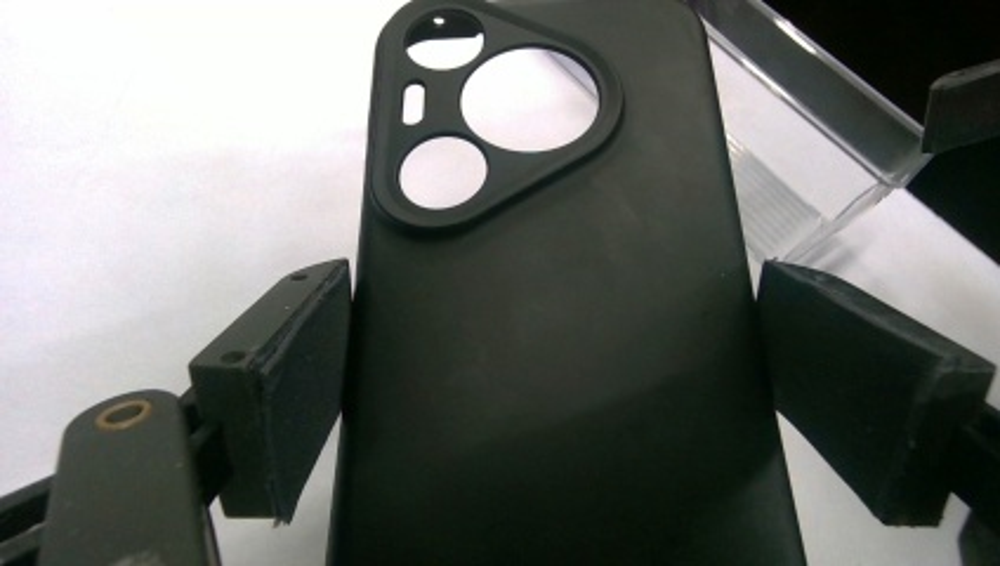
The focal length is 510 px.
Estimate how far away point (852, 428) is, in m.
0.071
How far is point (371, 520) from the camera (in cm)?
8.5
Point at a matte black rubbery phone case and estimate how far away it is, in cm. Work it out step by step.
Position in the image: (560, 430)
Edge pixels: (359, 283), (748, 283)
Size in pixels = 748 - 359 = 389 px
Actual size: about 7.1 cm
Distance from the camera = focal length * actual size / size in pixels = 510 * 7.1 / 389 = 9.3 cm
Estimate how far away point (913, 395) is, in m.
0.060
